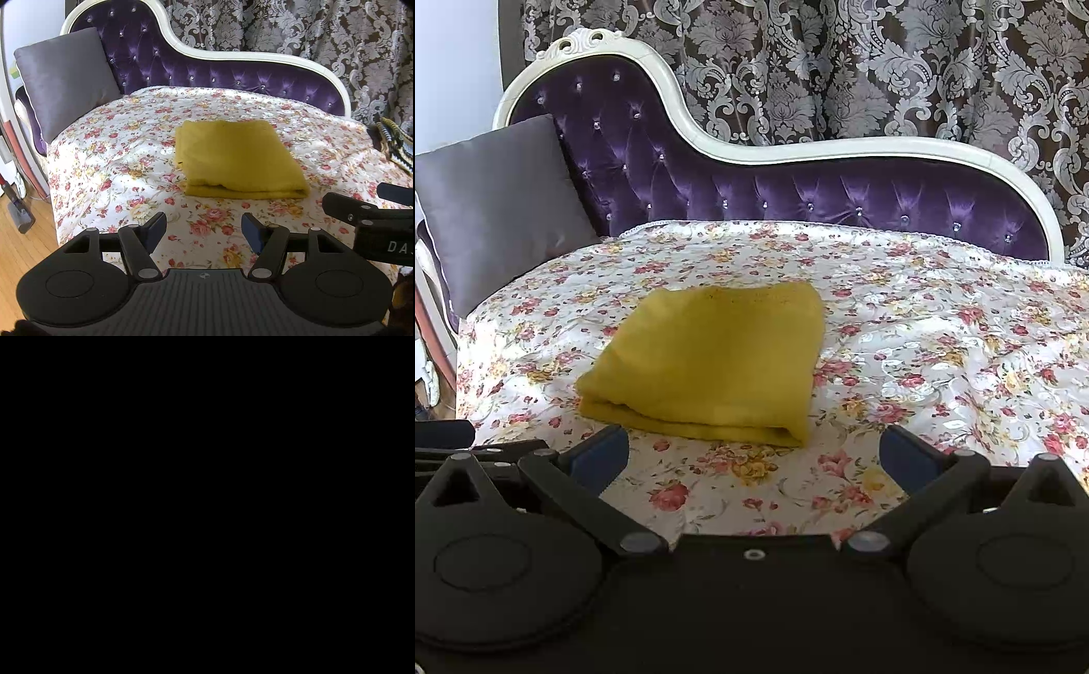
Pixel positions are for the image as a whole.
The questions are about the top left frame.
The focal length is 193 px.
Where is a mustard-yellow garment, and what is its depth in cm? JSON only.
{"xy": [238, 157], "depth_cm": 30.7}
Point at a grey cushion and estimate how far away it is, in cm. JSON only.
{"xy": [64, 80], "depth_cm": 42.4}
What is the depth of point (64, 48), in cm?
39.7
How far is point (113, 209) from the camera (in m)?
0.241
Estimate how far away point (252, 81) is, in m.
0.638
